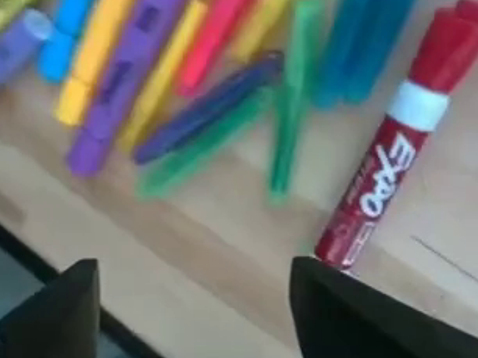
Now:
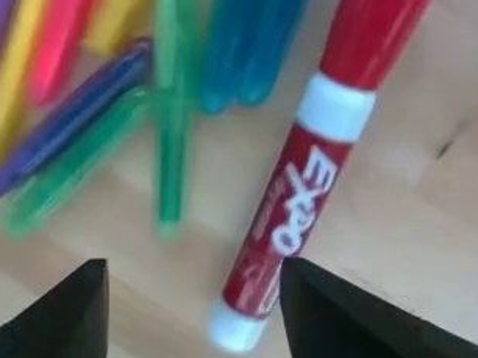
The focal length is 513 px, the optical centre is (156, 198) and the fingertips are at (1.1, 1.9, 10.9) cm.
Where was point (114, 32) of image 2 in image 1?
[254, 44]
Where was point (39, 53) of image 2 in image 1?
[190, 58]
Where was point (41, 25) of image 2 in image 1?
[195, 37]
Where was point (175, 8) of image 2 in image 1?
[304, 29]
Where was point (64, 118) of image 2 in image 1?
[205, 106]
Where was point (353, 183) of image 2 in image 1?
[426, 165]
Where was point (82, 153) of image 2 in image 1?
[214, 134]
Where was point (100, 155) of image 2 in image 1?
[228, 136]
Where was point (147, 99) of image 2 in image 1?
[272, 95]
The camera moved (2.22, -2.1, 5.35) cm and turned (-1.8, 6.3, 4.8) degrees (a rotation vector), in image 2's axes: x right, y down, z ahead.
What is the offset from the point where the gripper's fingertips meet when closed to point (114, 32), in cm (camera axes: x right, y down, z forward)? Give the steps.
Same point in image 1: (254, 44)
Lens distortion: small
With the camera's turn undone = (254, 44) rotated by (1.8, -6.3, -4.8) degrees = (183, 23)
Disparity in x = 183 − 114 = 69 px
Pixels from centre = 183 − 156 = 27 px
Depth = (focal length × move right − pixels from centre × move ahead) ÷ disparity = (513 × 2.22 − 27 × 5.35) ÷ 69 = (1138.86 − 144.45) ÷ 69 = 994.41 ÷ 69 = 14.4 cm
Right of the camera = (x − centre x) × depth ÷ focal length = (114 − 156) × 14.4 ÷ 513 = -1.2 cm
Down from the camera = (y − centre y) × depth ÷ focal length = (32 − 198) × 14.4 ÷ 513 = -4.7 cm
Offset = (right, down, depth) − fingertips = (-1.2, -4.7, 14.4) − (1.1, 1.9, 10.9) = (-2.3, -6.6, 3.5) cm
If I closed now, would that point be between the fingertips? no
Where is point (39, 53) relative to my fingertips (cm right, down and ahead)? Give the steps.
Same point in image 1: (190, 58)
Lens distortion: small
With the camera's turn undone = (190, 58) rotated by (1.8, -6.3, -4.8) degrees = (121, 41)
Disparity in x = 121 − 39 = 82 px
Pixels from centre = 121 − 156 = -35 px
Depth = (focal length × move right − pixels from centre × move ahead) ÷ disparity = (513 × 2.22 − (-35) × 5.35) ÷ 82 = (1138.86 − (-187.25)) ÷ 82 = 1326.11 ÷ 82 = 16.2 cm
Right of the camera = (x − centre x) × depth ÷ focal length = (39 − 156) × 16.2 ÷ 513 = -3.7 cm
Down from the camera = (y − centre y) × depth ÷ focal length = (53 − 198) × 16.2 ÷ 513 = -4.6 cm
Offset = (right, down, depth) − fingertips = (-3.7, -4.6, 16.2) − (1.1, 1.9, 10.9) = (-4.8, -6.5, 5.3) cm
If I closed now, would that point be between the fingertips? no
